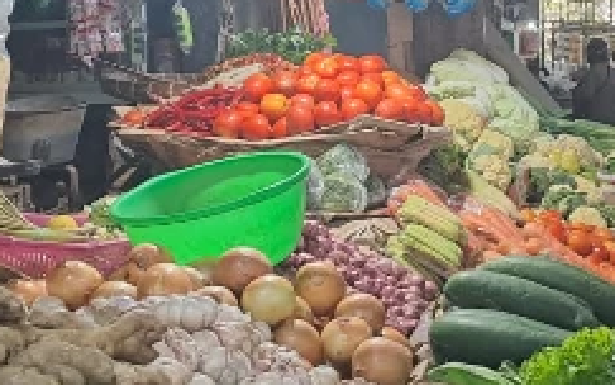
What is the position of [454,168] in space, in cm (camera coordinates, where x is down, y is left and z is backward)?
(-12, -75, -576)

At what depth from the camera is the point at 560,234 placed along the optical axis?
5.45 m

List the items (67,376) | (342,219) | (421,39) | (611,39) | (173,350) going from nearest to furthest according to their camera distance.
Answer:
1. (67,376)
2. (173,350)
3. (342,219)
4. (421,39)
5. (611,39)

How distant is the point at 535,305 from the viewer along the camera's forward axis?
3277mm

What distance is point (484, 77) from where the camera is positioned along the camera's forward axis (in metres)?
9.12

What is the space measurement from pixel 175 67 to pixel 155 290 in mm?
6354

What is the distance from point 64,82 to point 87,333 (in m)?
5.50

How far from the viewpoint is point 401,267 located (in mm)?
3709

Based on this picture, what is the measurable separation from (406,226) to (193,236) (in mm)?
1052

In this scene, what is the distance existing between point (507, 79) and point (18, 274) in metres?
7.48

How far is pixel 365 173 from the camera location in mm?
4705

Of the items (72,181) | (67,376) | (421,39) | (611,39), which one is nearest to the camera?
(67,376)

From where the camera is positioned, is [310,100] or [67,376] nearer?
[67,376]

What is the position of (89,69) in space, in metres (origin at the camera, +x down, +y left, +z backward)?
(-0.80, 1.40, -7.50)

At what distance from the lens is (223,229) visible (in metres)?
3.36

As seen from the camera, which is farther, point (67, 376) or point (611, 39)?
point (611, 39)

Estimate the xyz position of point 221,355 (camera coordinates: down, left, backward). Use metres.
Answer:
(0.33, 0.17, -2.35)

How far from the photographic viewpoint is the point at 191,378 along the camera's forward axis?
228cm

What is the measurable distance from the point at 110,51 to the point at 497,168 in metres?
2.58

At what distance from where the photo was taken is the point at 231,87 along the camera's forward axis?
5.74m

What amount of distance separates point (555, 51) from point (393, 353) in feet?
86.8

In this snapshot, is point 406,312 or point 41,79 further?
point 41,79

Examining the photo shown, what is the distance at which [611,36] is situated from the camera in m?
27.5
